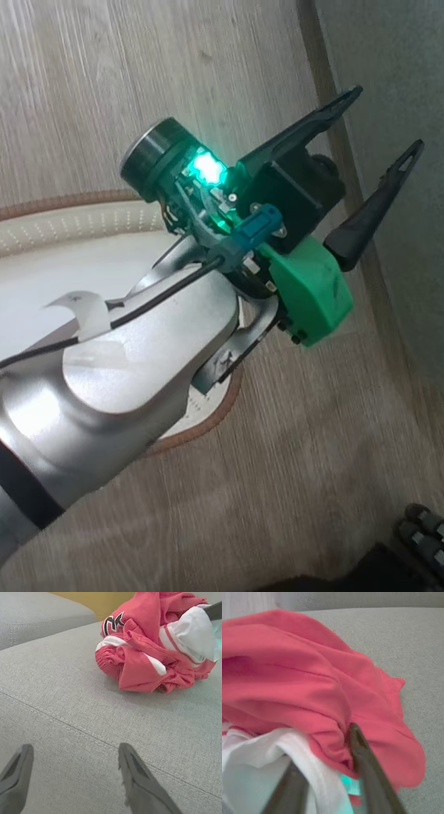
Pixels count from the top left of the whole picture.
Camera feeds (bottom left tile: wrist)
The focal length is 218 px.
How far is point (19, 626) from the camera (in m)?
0.631
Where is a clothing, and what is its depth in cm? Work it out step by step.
Position in the image: (149, 655)
Edge pixels: (118, 685), (205, 600)
Span in the image = sqrt((205 - 118)^2 + (685 - 600)^2) = 122 px
Real span ≈ 16.7 cm
Distance from the camera = focal length * real span / span in the image = 218 * 16.7 / 122 = 29.8 cm
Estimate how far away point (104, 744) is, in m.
0.274
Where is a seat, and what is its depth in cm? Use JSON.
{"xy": [198, 739], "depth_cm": 28.5}
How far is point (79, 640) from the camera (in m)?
0.493
